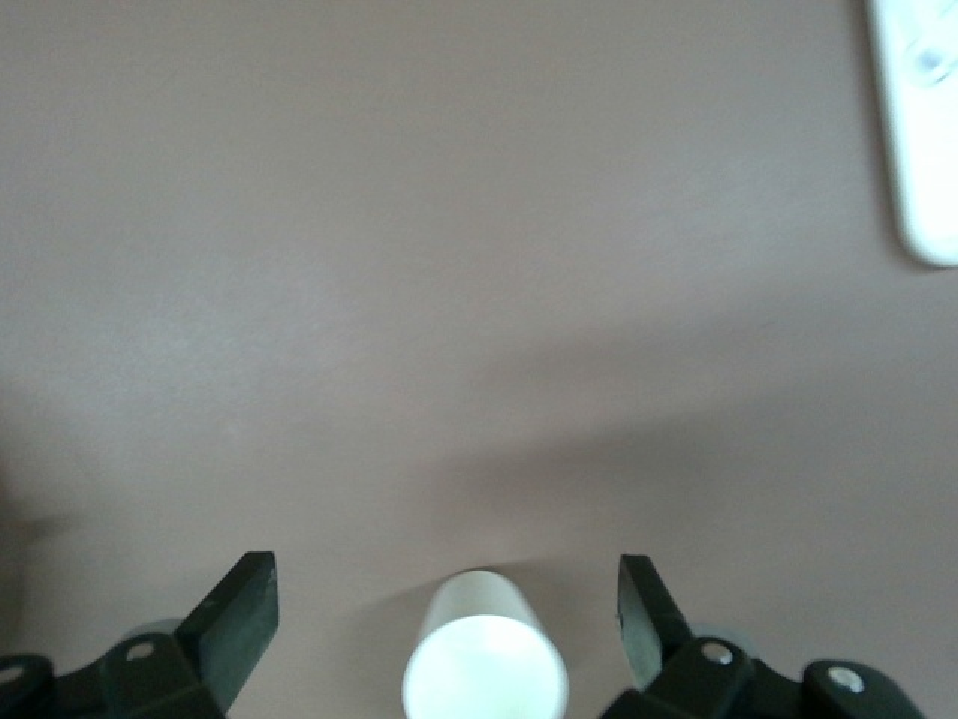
wrist camera vertical offset from the gripper's centerline to the cream bear tray at (921, 135)

Up 191 millimeters.

How far forward along the approach axis does the cream bear tray at (921, 135) sit relative to the gripper's fingertips?

224 millimeters.

is the cream bear tray at (921, 135) on the gripper's right side

Yep.

